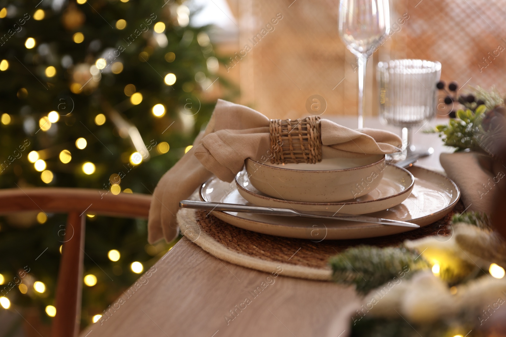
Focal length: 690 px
viewer distance to the beige ceramic bowl:
75.8 centimetres
viewer distance to the ceramic plate at x=411, y=210:
77.6 centimetres
larger of pair the beige ceramic bowl and the silver knife at x=290, y=212:
the silver knife
